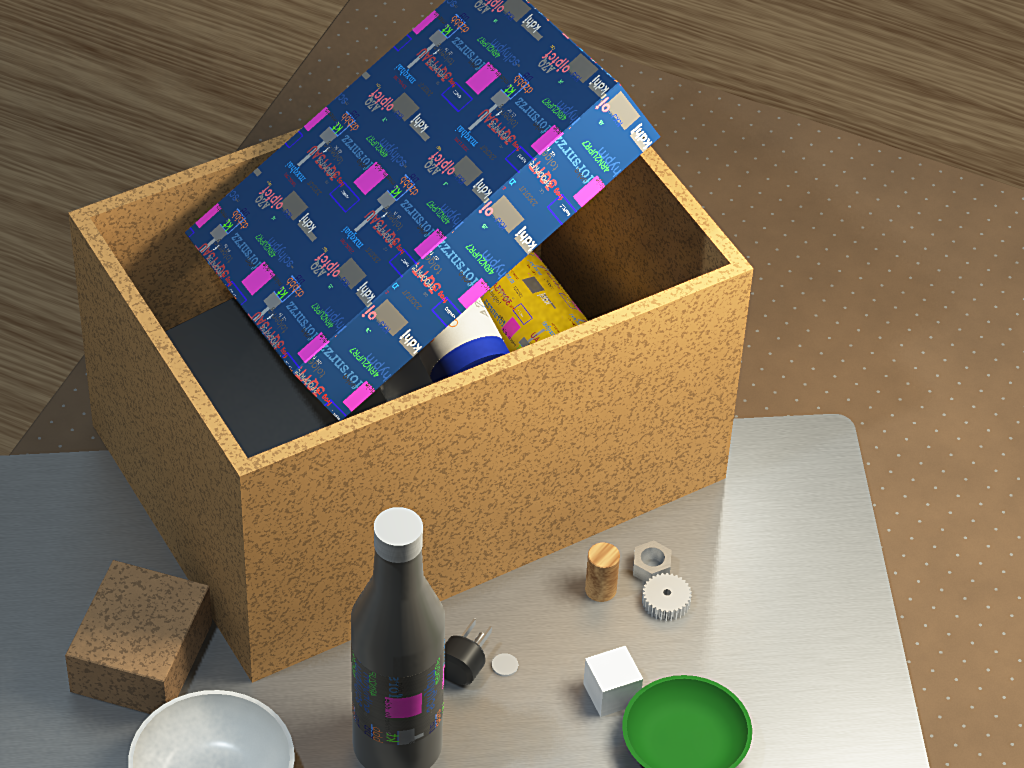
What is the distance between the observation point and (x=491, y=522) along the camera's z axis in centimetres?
205.4

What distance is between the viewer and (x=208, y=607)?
6.728 ft

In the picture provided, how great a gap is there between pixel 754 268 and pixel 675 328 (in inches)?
12.57

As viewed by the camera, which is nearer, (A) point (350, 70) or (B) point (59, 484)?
(B) point (59, 484)

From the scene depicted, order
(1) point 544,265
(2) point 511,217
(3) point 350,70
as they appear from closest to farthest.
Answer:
(2) point 511,217, (1) point 544,265, (3) point 350,70

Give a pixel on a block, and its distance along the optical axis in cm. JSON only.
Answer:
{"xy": [611, 680], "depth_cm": 201.4}

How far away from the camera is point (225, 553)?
1.98m

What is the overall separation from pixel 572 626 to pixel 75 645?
13.43 inches

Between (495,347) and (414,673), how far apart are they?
0.807 ft

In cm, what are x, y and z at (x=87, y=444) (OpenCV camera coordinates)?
(-30.7, 4.4, 217.7)

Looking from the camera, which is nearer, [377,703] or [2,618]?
[377,703]

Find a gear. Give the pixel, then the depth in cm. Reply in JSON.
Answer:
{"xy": [666, 597], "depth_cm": 208.4}

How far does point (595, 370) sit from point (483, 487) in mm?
112

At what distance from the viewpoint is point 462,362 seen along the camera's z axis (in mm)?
2017

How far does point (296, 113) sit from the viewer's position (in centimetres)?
241.0

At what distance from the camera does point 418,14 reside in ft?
8.18

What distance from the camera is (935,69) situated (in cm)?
347.8

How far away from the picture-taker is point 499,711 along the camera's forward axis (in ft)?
6.66

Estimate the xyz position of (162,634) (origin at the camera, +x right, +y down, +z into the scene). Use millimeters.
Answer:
(-233, 167, 2010)
